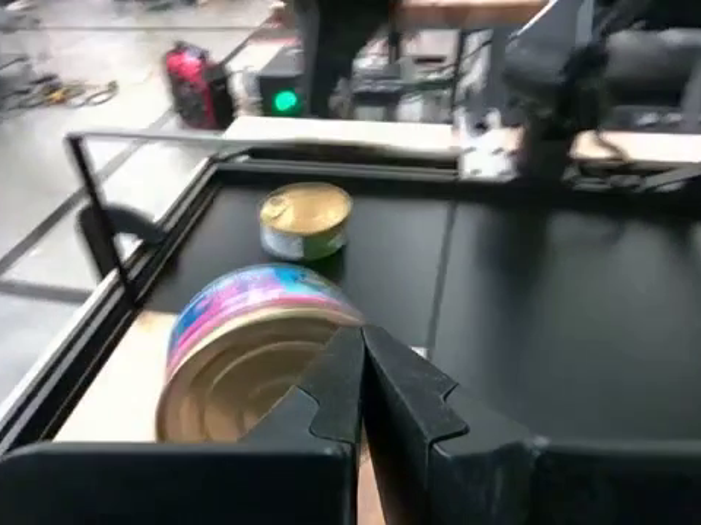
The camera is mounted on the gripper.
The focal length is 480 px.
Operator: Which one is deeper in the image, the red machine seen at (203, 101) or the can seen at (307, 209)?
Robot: The red machine.
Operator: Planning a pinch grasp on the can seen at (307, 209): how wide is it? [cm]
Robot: About 7.8 cm.
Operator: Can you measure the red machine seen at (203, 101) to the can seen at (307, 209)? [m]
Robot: About 2.358 m.
